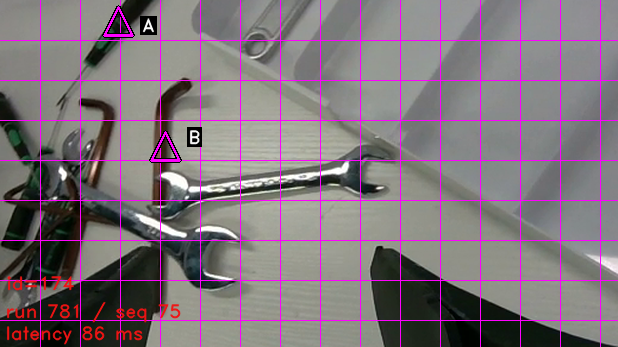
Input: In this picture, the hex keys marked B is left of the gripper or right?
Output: Left
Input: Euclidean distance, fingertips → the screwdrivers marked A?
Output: About 0.338 metres
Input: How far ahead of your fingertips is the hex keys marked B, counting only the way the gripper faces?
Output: About 0.193 metres
